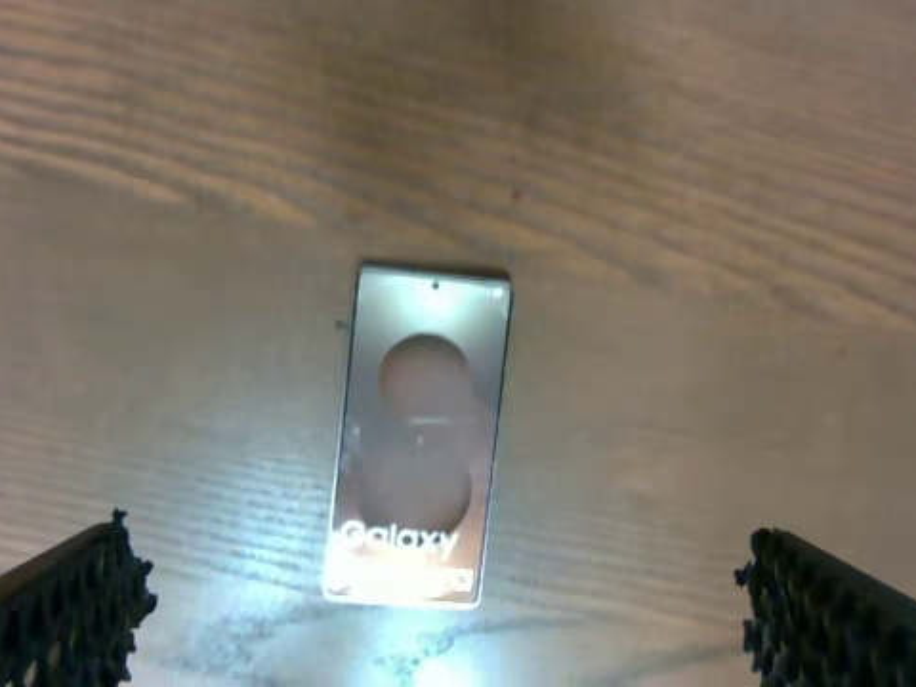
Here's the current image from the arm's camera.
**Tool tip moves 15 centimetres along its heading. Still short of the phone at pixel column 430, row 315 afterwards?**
yes

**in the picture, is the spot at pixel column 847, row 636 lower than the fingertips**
yes

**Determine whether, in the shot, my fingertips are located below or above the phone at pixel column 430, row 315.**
below

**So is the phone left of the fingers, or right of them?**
left

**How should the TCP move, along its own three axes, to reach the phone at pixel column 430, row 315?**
left by 1.4 centimetres, down by 4.7 centimetres, forward by 20.4 centimetres

